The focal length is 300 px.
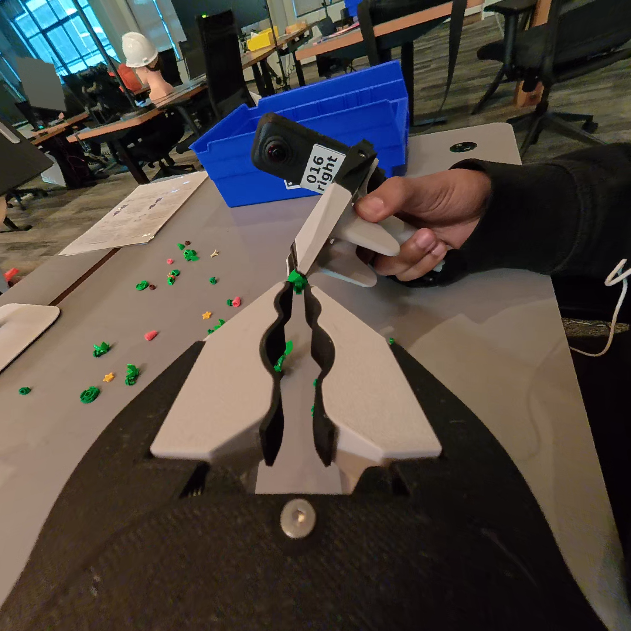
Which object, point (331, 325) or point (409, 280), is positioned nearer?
point (331, 325)

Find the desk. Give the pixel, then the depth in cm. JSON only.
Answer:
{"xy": [448, 364], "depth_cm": 21.4}

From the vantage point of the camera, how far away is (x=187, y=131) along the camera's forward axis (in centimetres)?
287.5

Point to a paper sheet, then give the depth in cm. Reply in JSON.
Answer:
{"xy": [141, 214], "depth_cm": 57.5}

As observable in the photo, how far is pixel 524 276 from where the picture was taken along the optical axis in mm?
254

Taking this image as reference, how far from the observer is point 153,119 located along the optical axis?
6.838 feet

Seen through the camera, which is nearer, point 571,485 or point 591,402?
point 571,485

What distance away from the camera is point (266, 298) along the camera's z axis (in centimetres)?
11.8

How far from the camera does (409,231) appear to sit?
0.224 meters

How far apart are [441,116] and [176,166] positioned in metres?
2.312

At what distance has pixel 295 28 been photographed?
3708 mm

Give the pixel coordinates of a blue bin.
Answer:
[333, 133]

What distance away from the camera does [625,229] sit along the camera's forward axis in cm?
23.0

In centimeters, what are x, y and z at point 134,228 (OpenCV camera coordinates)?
(-33.2, -15.8, 53.1)

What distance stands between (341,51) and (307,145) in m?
1.576

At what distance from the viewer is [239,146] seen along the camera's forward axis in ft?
1.316

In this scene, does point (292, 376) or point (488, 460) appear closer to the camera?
point (488, 460)

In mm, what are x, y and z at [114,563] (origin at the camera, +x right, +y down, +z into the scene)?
(-30, 37, 44)

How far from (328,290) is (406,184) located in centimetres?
12.5

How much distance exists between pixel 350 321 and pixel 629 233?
259 millimetres
